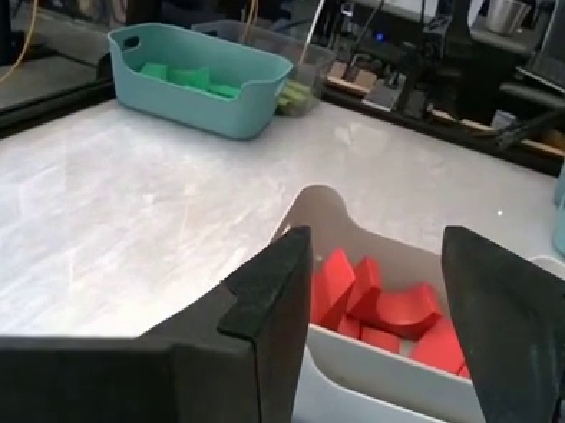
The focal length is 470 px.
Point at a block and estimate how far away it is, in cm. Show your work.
Pixel: (438, 350)
Edges: (425, 334), (461, 369)
Apparent size = √((461 - 425)² + (369 - 334)²) = 50 px
Physical size ≈ 3.1 cm
Depth = focal length × physical size / apparent size = 470 × 3.1 / 50 = 29.1 cm
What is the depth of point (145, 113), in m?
0.570
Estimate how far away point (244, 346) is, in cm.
5.7
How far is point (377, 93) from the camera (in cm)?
86.6
